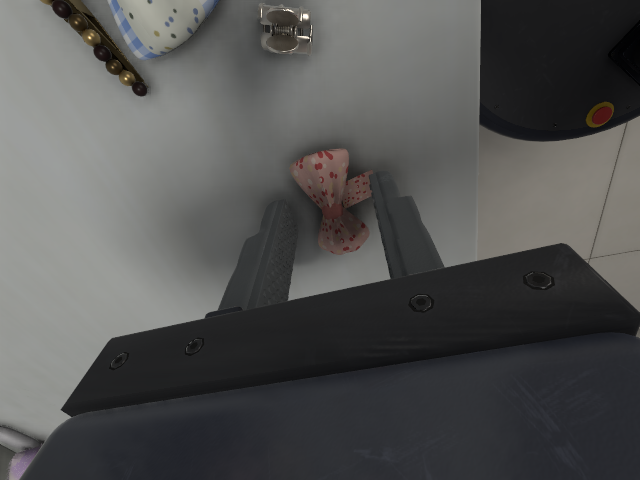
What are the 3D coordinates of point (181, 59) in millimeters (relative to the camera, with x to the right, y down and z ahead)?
(-60, -78, 134)

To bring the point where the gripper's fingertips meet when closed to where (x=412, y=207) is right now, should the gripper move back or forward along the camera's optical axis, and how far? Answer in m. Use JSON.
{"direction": "back", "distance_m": 0.045}

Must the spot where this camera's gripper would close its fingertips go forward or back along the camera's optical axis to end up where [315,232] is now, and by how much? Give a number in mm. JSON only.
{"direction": "forward", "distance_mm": 28}

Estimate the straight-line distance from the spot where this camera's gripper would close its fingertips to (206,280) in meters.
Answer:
0.107

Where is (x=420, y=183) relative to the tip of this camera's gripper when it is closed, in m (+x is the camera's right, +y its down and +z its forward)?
(0.047, -0.012, 0.009)

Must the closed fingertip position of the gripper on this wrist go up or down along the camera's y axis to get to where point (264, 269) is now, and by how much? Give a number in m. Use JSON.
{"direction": "down", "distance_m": 0.028}

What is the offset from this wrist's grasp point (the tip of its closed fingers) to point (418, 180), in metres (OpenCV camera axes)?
(0.046, -0.013, 0.008)

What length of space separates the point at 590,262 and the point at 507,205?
1.452ft

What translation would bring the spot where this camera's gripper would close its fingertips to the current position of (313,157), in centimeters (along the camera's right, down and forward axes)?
(-0.9, -1.8, -1.7)

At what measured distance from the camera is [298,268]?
0.199 m

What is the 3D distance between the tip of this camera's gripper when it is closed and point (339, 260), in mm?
51

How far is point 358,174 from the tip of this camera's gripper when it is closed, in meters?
0.023

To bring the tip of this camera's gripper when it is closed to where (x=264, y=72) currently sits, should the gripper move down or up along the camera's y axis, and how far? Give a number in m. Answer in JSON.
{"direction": "up", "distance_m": 0.055}

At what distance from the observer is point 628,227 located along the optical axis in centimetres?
104.8

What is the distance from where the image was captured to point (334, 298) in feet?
0.225

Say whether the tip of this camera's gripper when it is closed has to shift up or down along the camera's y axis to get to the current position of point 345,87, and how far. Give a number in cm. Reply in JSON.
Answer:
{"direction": "up", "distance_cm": 5.0}

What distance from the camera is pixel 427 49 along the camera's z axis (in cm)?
12.9

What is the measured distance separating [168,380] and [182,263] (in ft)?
0.483

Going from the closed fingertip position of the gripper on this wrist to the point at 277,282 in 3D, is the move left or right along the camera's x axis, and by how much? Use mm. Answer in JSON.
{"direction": "left", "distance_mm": 22}

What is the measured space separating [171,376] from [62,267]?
0.197 metres
